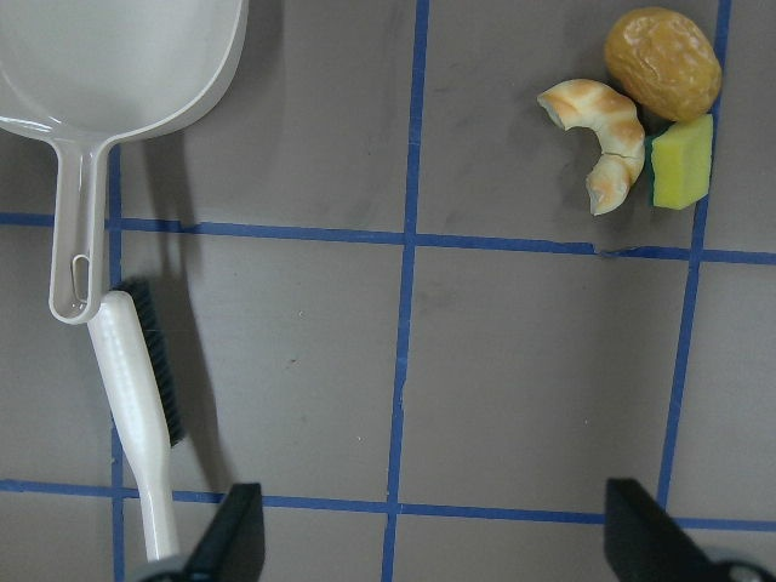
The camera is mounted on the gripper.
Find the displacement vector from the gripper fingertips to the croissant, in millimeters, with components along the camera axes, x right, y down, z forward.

129, -201, 261

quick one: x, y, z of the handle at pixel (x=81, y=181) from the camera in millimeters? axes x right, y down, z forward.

-215, -78, 393

